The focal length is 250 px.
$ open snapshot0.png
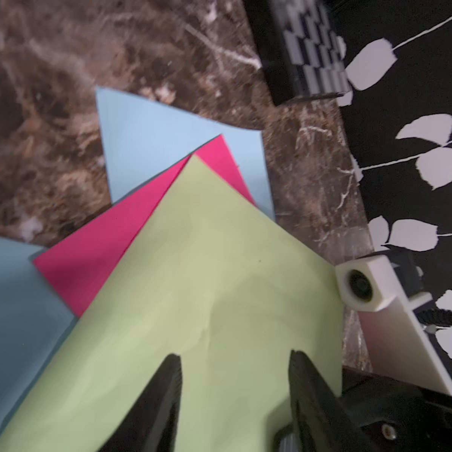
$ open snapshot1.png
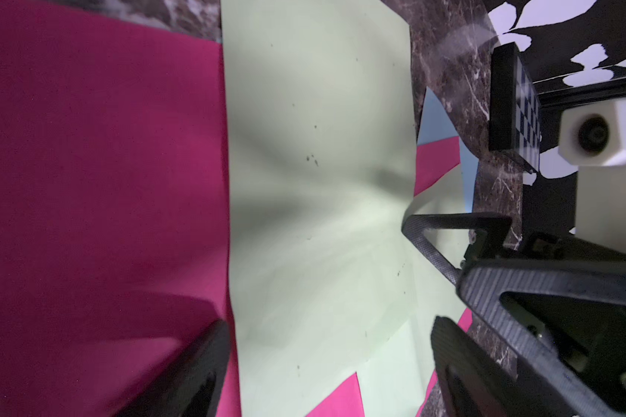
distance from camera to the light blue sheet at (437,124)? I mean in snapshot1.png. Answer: 9.2 inches
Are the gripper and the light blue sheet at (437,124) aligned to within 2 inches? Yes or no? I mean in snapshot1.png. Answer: No
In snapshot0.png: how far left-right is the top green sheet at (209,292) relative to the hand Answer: Left: 0.6 inches
